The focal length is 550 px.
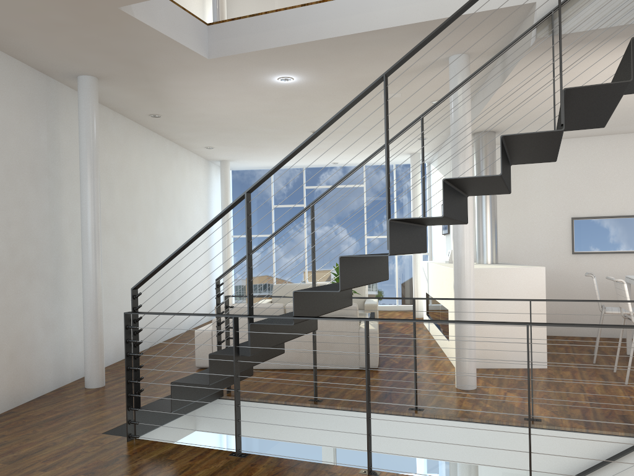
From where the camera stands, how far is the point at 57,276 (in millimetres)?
4281

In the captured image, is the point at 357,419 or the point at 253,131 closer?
the point at 357,419

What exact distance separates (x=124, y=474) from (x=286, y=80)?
3126mm

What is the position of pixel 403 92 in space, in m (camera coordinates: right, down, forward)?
(0.77, -1.42, 4.87)

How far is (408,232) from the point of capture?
288 cm

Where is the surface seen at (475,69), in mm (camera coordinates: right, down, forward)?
(1230, -1424, 4268)

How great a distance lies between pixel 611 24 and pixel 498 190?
42.9 inches

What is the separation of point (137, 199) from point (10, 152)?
6.61 feet

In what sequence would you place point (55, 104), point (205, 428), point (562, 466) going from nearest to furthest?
point (562, 466)
point (205, 428)
point (55, 104)

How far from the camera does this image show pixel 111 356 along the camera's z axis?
5.13 metres

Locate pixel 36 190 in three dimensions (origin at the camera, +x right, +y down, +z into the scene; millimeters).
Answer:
(-2061, -453, 4028)

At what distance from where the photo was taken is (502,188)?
9.42ft

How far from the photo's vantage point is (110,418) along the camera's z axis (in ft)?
11.3

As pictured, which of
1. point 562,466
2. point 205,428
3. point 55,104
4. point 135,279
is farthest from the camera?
point 135,279

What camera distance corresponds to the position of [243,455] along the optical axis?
276cm

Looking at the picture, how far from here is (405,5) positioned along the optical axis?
3.39 meters

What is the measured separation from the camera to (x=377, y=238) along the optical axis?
9.12m

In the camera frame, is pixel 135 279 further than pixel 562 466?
Yes

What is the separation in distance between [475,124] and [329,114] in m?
1.46

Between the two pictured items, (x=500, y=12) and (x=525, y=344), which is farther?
(x=525, y=344)

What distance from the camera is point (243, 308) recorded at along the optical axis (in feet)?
15.8

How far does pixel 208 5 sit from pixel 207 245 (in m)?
3.73

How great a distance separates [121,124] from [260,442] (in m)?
5.91
